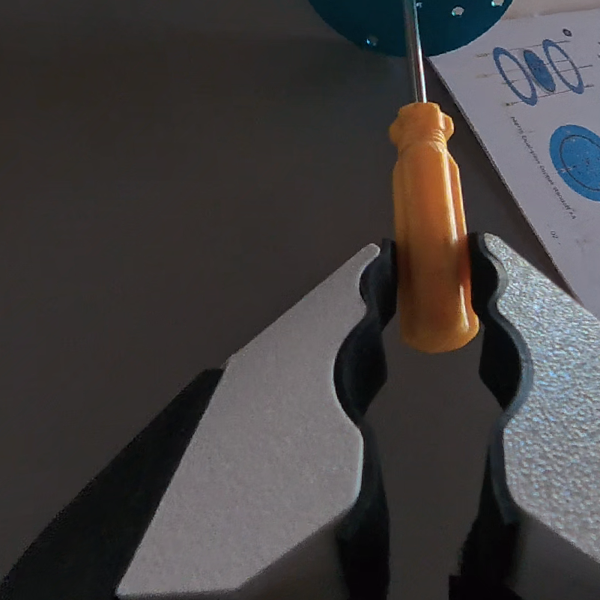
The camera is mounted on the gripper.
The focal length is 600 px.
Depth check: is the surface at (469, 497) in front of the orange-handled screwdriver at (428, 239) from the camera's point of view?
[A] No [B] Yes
[A]
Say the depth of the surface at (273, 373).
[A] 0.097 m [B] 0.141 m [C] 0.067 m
[A]
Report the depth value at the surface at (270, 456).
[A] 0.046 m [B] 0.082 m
[B]
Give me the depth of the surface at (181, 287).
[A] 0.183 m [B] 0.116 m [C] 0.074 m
[A]
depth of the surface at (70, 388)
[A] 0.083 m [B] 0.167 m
[B]
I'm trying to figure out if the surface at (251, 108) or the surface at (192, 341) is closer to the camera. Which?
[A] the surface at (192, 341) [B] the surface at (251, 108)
[A]
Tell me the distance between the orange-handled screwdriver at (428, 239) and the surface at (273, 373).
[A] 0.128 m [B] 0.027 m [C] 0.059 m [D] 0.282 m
[C]
